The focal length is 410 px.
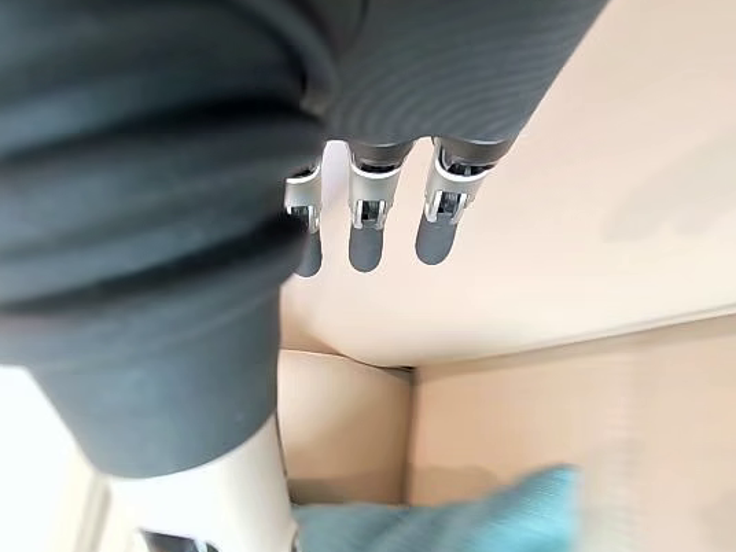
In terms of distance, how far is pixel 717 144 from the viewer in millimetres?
197

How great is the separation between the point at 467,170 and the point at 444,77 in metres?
0.059

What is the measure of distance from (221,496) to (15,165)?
0.061m

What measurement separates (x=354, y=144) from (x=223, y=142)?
0.076m

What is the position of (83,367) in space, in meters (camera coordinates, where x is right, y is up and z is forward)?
(-0.040, -0.013, 0.054)

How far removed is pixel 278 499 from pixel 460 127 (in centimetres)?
9.0

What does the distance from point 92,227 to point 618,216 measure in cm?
27.3

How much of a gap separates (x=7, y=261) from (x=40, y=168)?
0.53 inches

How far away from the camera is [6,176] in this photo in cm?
4.5

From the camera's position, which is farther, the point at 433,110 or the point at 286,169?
the point at 433,110

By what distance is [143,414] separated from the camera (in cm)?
5.9

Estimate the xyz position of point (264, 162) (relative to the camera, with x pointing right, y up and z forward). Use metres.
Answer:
(-0.015, 0.017, 0.062)

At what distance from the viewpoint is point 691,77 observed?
0.175m

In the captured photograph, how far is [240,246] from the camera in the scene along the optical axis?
0.061 meters

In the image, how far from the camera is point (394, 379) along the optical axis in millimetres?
691

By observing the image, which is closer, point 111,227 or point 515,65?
point 111,227

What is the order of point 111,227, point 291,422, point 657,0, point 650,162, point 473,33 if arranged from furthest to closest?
point 291,422, point 650,162, point 657,0, point 473,33, point 111,227

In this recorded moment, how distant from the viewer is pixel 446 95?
0.285ft

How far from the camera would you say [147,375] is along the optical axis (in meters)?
0.057

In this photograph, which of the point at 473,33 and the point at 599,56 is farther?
the point at 599,56

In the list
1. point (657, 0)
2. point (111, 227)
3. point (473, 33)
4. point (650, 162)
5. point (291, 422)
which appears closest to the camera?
point (111, 227)

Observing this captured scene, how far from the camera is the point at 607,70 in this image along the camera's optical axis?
18.0cm

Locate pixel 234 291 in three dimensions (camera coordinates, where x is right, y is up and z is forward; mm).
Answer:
(-20, -2, 60)
